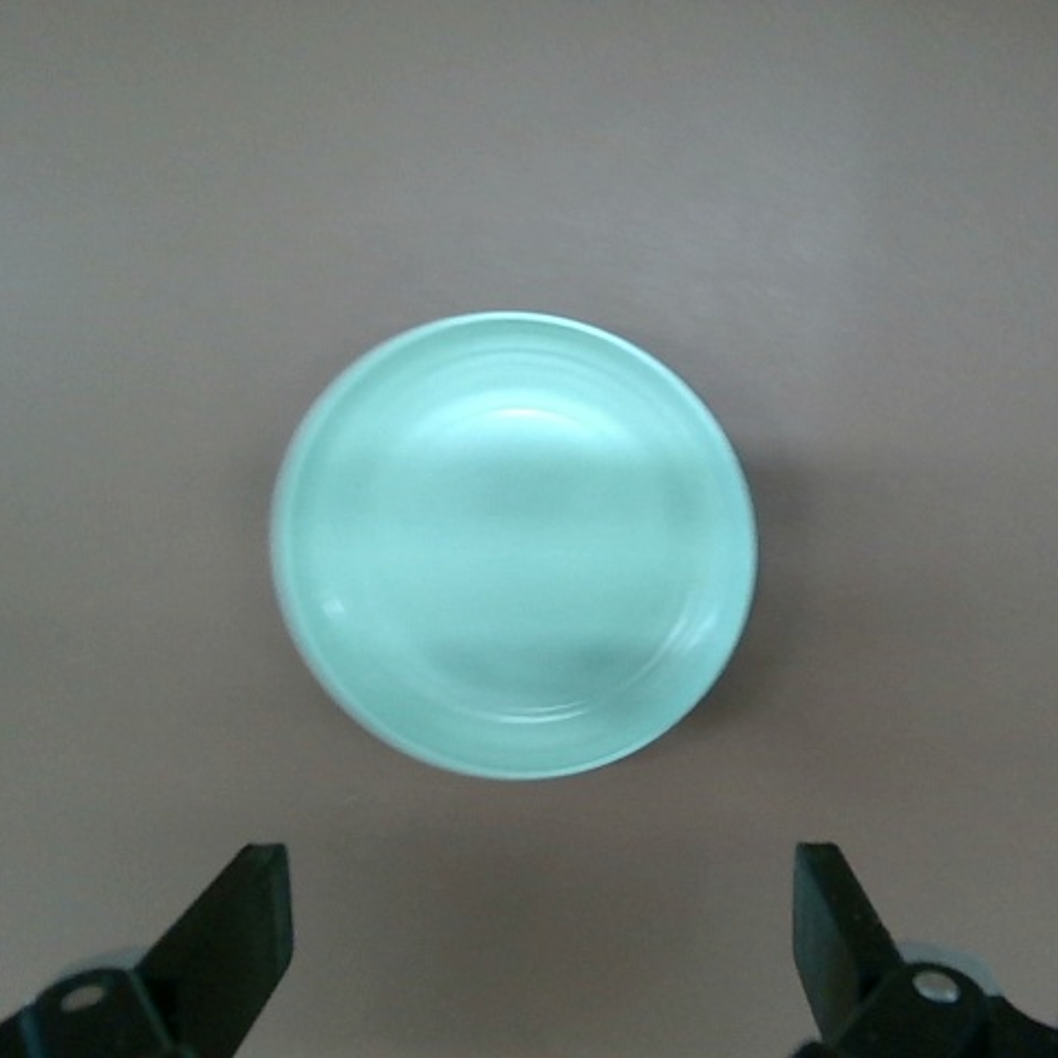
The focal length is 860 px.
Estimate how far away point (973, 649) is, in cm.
37.8
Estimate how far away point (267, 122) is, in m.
0.348
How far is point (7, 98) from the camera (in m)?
0.350
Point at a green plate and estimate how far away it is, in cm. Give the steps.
Pixel: (514, 545)
Opposite edges: (272, 545), (757, 545)
Size in pixels = 757 - 272 = 485 px
Actual size ~ 20.0 cm
Depth = focal length * actual size / size in pixels = 860 * 20.0 / 485 = 35.5 cm
